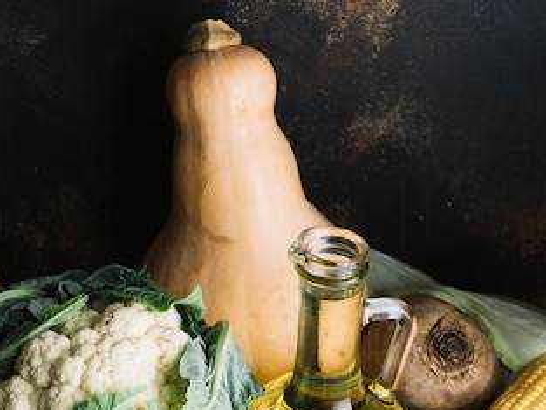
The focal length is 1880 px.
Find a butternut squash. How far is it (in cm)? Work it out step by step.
Location: (234, 198)
Opposite edges: (210, 20), (262, 379)
Apparent size = √((262 − 210)² + (379 − 20)²) = 363 px
Real size ≈ 22.6 cm
Depth = focal length × real size ÷ apparent size = 1880 × 22.6 ÷ 363 = 117.0 cm
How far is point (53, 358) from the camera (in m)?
1.085
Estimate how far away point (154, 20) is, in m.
1.211
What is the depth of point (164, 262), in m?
1.194
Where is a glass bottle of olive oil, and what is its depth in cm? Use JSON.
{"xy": [334, 398], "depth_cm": 107.4}
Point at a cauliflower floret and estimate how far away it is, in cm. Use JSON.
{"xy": [82, 377], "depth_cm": 106.6}
